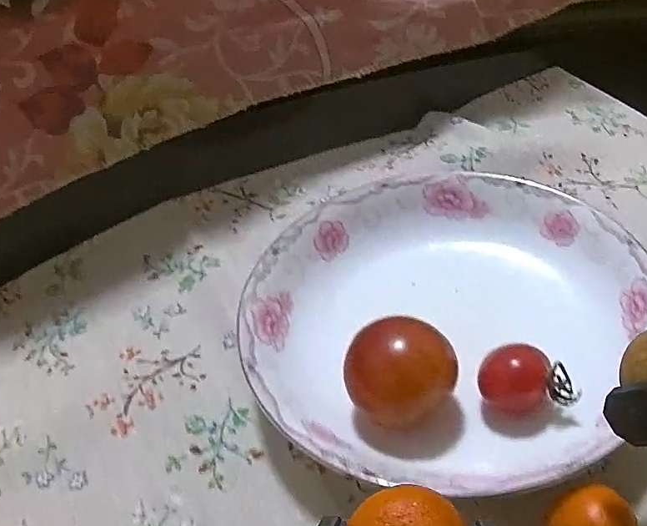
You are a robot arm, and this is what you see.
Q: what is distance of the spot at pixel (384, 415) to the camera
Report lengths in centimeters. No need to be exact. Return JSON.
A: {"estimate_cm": 22}
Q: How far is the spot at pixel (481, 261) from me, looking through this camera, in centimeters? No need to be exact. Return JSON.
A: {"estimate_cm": 30}
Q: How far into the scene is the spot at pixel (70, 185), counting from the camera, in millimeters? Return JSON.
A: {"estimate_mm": 343}
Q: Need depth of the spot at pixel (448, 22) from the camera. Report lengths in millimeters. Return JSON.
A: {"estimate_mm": 373}
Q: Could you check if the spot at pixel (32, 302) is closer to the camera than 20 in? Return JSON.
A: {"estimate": true}
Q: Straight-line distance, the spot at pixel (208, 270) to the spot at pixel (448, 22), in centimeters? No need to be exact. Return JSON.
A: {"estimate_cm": 21}
